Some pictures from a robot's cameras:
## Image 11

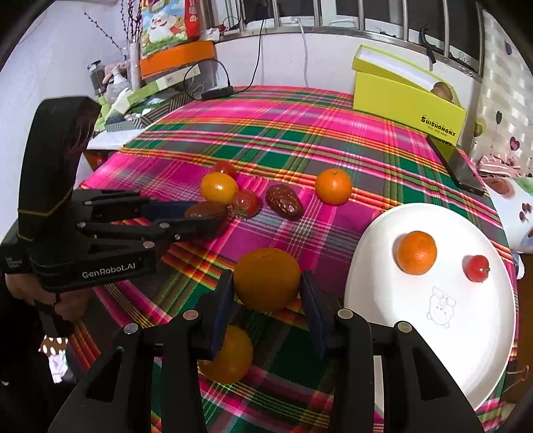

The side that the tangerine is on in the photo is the right.
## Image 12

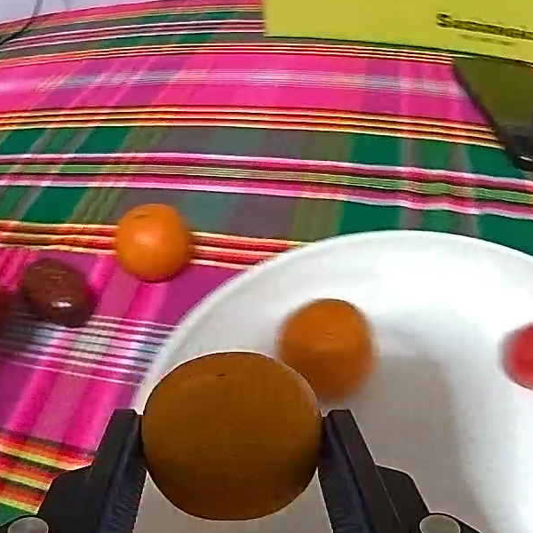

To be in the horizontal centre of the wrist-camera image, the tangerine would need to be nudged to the right.
